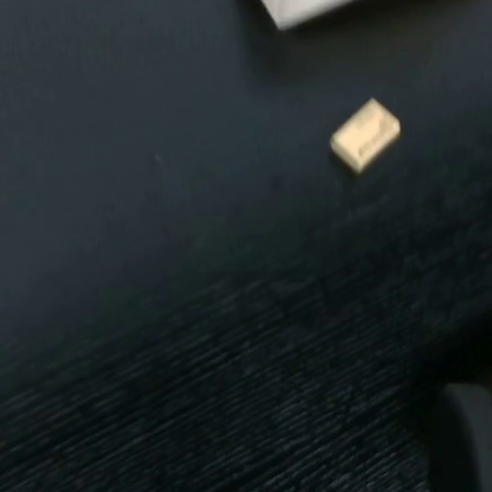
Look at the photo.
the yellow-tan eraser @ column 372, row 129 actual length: 4.0 cm.
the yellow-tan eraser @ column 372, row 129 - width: 2.7 cm.
